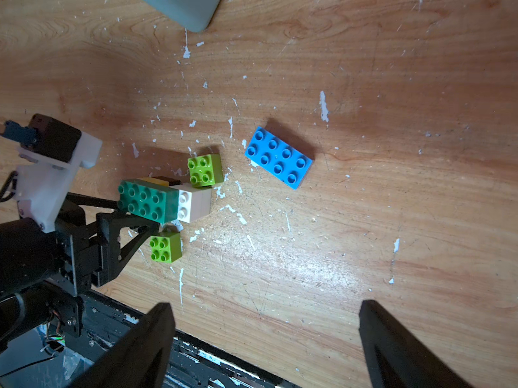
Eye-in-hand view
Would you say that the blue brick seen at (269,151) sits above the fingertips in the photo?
Yes.
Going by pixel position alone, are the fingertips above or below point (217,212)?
In the image, the fingertips are below point (217,212).
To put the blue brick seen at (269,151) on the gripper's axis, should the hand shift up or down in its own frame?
You'd move up.
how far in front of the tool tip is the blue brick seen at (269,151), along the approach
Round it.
6 in or so.
